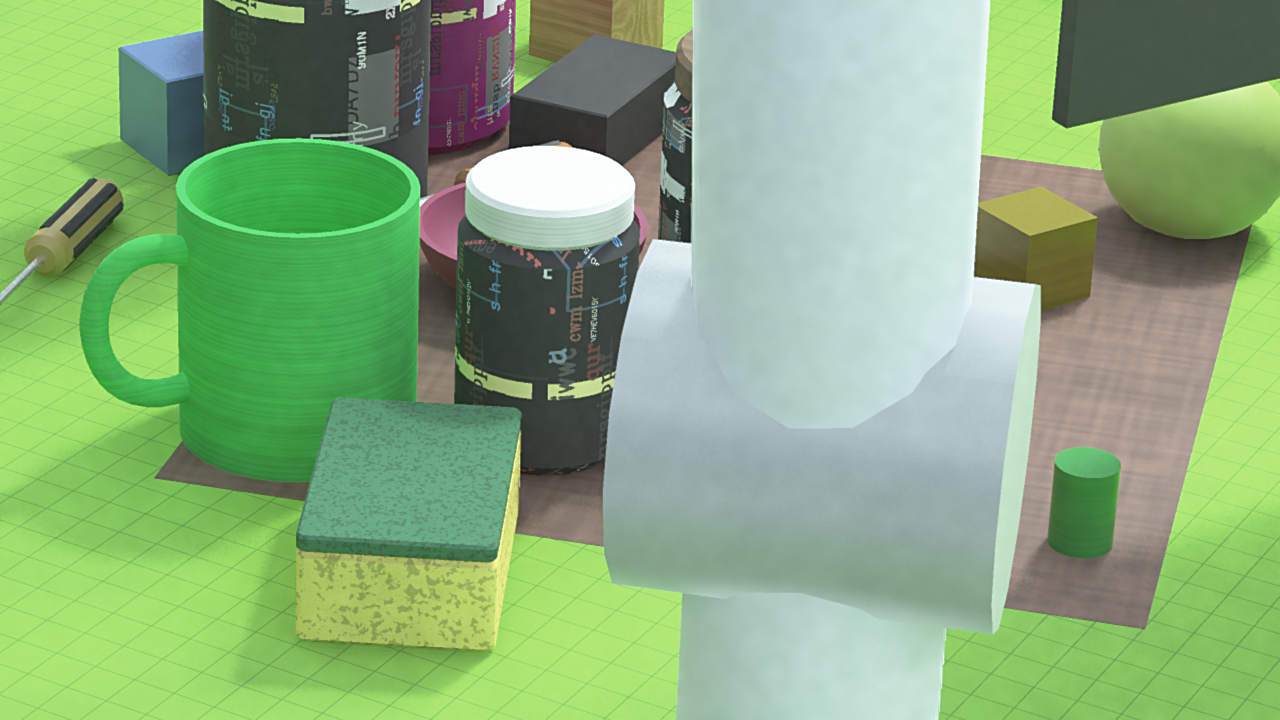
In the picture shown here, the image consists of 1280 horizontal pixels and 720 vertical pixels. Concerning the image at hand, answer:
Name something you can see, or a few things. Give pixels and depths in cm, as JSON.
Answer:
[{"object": "sponge", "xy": [409, 525], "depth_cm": 128.0}, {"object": "cube", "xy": [1037, 244], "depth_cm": 151.6}]

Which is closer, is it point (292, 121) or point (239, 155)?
point (239, 155)

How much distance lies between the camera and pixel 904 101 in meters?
0.953

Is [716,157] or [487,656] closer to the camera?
[716,157]

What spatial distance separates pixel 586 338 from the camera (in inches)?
53.96

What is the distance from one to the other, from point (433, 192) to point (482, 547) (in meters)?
0.363

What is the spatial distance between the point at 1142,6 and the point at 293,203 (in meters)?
0.310

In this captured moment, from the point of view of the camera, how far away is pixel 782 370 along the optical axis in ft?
3.287

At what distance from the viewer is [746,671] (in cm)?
105.4

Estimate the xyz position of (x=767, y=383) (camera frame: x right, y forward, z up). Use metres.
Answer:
(0.032, 1.007, -0.006)

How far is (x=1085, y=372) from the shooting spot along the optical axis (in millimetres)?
1486

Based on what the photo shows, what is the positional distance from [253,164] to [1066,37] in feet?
0.961

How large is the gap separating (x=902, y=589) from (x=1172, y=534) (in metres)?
0.371

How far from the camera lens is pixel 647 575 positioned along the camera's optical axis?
1.046m

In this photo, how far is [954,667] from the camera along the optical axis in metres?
1.291

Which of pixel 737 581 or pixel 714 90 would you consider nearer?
pixel 714 90

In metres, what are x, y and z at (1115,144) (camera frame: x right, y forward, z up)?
(0.185, 1.573, 0.084)

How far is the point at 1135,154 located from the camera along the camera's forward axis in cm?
156.5
